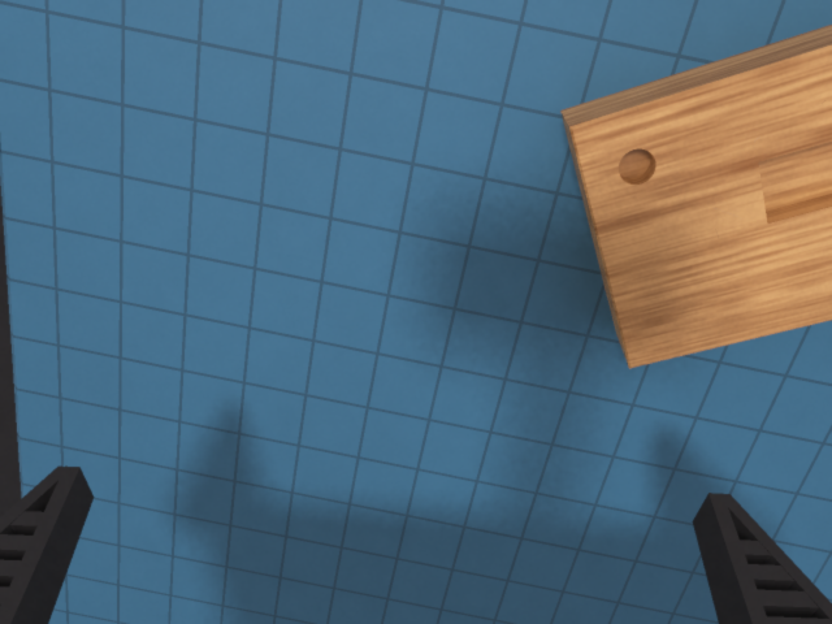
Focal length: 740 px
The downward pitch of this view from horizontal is 64°.
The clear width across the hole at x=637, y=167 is 8mm.
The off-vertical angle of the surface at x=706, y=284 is 90°.
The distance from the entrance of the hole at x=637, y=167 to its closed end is 5mm.
